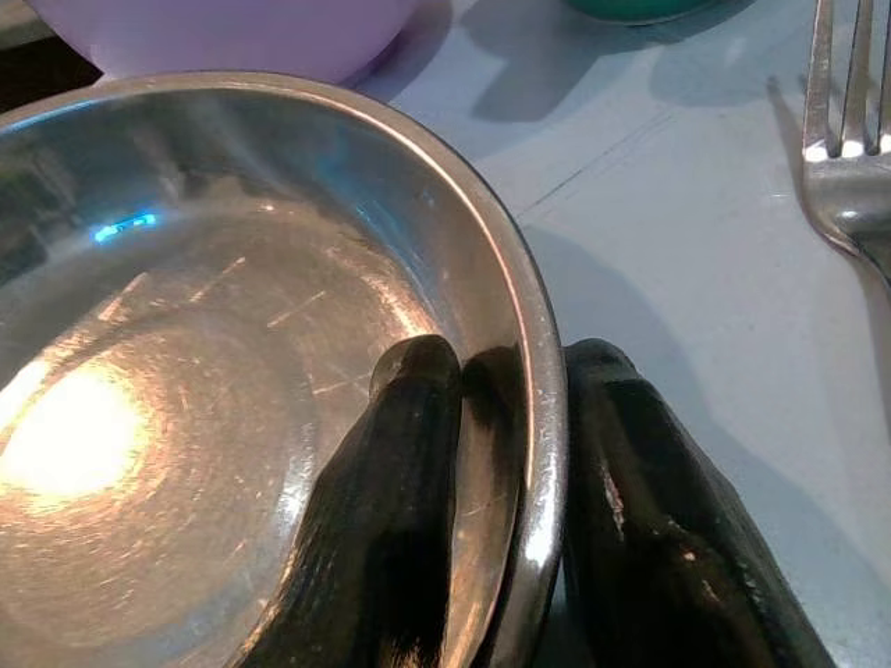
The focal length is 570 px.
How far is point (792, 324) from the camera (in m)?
0.106
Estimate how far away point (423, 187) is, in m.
0.108
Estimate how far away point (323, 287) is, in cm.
13.6
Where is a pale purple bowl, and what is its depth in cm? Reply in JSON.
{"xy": [323, 41], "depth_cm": 15.5}
